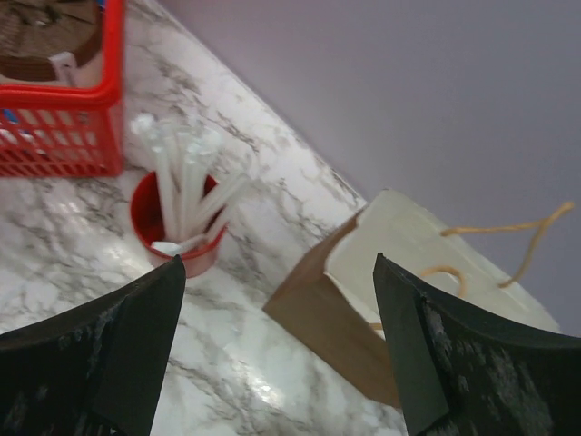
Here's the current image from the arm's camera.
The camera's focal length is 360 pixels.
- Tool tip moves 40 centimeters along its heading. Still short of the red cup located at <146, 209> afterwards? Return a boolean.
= false
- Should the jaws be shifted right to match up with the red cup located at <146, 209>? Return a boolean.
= false
